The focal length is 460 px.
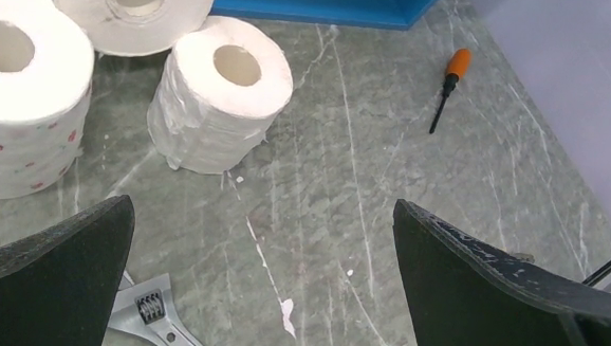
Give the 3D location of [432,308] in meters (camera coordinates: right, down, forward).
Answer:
(0.032, 0.033, 0.116)

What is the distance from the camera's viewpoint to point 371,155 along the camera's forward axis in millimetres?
547

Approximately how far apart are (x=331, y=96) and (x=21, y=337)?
496 mm

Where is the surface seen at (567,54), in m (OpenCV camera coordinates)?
(0.429, -0.195, 0.760)

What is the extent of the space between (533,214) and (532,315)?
25.46 inches

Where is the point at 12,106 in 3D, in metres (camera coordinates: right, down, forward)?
(-0.170, -0.039, 0.253)

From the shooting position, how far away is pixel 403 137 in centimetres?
58.8

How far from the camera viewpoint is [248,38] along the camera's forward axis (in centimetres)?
38.6

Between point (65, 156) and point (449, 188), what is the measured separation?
44.6 centimetres

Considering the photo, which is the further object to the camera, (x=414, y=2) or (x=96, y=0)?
(x=414, y=2)

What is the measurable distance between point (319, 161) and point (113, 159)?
216 millimetres

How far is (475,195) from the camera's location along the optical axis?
609mm

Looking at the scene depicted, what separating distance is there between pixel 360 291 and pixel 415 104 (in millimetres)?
289

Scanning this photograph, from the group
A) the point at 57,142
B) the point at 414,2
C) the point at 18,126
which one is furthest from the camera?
the point at 414,2

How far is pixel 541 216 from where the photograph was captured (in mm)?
662

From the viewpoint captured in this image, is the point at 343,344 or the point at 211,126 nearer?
the point at 211,126

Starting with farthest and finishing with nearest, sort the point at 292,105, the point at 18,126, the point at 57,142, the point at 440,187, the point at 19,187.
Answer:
1. the point at 440,187
2. the point at 292,105
3. the point at 19,187
4. the point at 57,142
5. the point at 18,126

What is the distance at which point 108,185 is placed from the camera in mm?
377

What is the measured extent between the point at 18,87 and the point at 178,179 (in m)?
0.172

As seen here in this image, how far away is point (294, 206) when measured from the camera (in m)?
0.461

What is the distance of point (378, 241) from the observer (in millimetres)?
497

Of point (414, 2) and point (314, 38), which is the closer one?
point (314, 38)

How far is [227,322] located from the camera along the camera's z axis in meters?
0.380
